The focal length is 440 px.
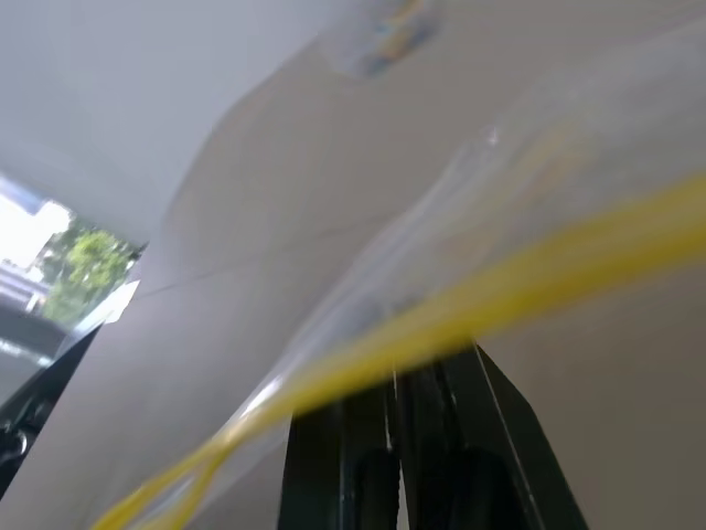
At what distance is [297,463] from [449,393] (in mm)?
24

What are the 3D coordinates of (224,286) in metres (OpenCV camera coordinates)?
(-0.109, 0.020, 0.383)

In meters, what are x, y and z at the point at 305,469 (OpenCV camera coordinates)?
(-0.006, 0.028, 0.059)

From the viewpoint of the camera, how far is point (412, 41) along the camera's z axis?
1.168 feet

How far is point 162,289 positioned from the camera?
510 millimetres

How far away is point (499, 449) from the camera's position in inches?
2.29

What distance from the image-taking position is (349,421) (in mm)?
63

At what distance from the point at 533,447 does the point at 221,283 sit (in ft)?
1.18

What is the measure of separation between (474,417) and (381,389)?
1.4 centimetres

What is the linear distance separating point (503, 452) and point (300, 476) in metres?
0.03

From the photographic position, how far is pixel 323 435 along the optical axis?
0.06 m

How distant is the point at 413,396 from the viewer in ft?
0.22

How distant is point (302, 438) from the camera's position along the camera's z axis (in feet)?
0.20

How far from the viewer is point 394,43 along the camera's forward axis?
1.189ft

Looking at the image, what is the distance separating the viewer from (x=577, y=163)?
15.6 cm

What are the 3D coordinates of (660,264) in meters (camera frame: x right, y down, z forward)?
(0.088, 0.000, 0.121)
